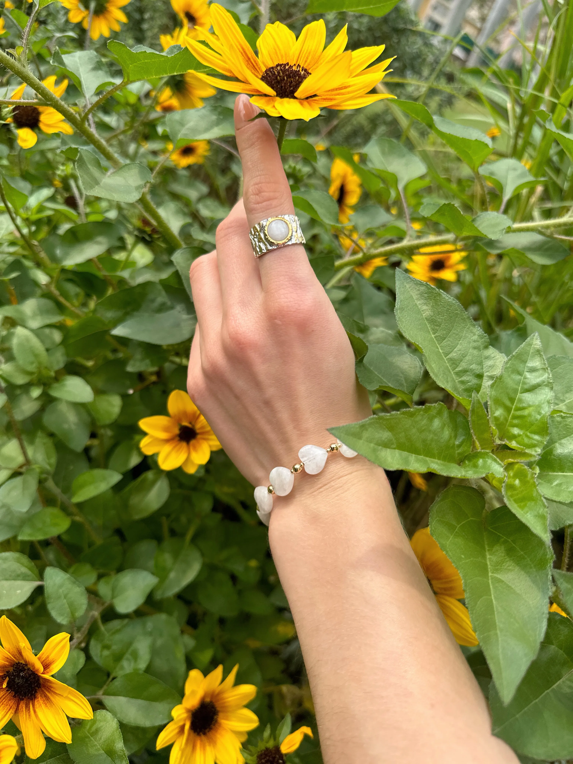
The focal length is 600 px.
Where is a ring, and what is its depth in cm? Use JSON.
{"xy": [275, 234], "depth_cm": 27.7}
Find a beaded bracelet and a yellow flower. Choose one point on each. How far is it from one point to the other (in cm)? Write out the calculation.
Beaded bracelet: at (287, 475), depth ≈ 27.6 cm
Yellow flower: at (291, 67), depth ≈ 26.3 cm
Offset in the image plane ≈ 18.0 cm
Depth offset = 27.6 - 26.3 = 1.3 cm
Straight-line distance = √(offset in the image plane² + depth offset²) = √(18.0² + 1.3²) = 18.0 cm
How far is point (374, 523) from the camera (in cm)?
25.8
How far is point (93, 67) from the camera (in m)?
0.312
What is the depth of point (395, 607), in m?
0.238
